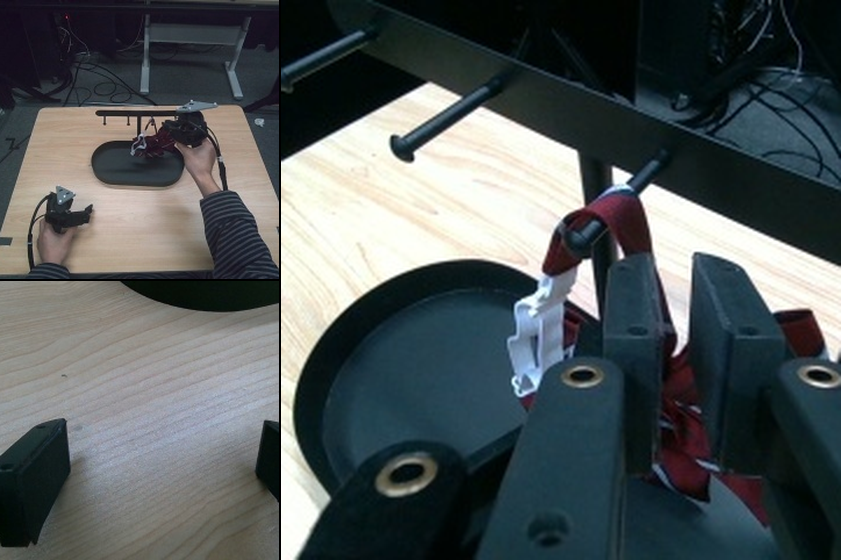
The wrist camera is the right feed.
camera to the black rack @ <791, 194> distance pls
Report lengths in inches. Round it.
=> 5 in
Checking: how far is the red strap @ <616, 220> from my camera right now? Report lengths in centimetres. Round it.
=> 12 cm
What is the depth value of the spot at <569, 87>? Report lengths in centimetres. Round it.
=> 15 cm
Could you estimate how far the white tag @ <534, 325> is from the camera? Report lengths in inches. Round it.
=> 7 in
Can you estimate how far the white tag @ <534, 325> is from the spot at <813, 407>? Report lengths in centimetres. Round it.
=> 13 cm
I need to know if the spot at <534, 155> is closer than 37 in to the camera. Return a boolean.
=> True
